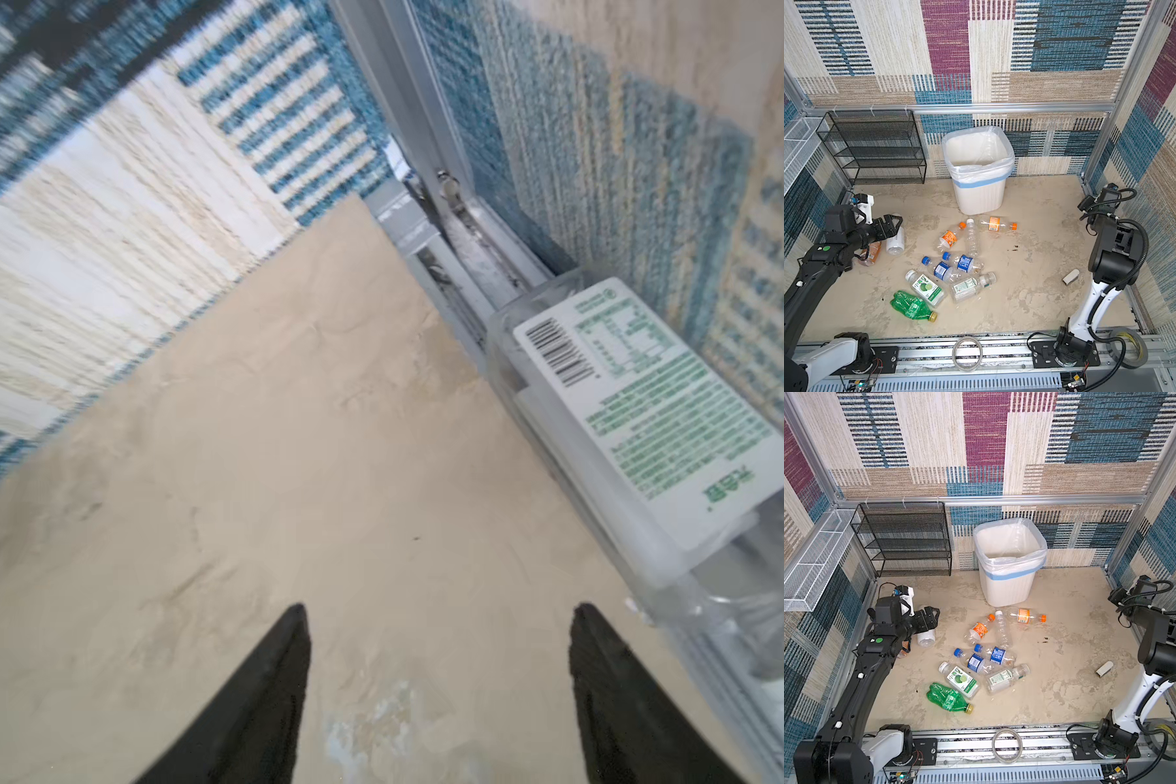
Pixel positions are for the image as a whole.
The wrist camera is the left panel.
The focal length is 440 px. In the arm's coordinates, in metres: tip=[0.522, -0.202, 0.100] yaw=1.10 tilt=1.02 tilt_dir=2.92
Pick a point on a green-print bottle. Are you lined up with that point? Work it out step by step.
Green-print bottle: pixel (656, 420)
Where the gripper would land if it went straight down: (517, 641)
Gap right in the picture ≈ 0.059 m
Gap up in the picture ≈ 0.061 m
Picture right, in the arm's axes = (cos(yaw), sin(yaw)) = (cos(1.10), sin(1.10)) = (0.454, 0.891)
Picture up, in the arm's axes = (-sin(yaw), cos(yaw)) = (-0.891, 0.454)
Move = gap right × picture right + gap up × picture up = 0.059 × (0.454, 0.891) + 0.061 × (-0.891, 0.454) = (-0.028, 0.080) m
Target = tip + move = (0.522, -0.202) + (-0.028, 0.080) = (0.494, -0.122) m
Length of the move = √((-0.028)² + 0.080²) = 0.085 m
Lined up (within 0.02 m)? 0.085 ≥ 0.02, so no
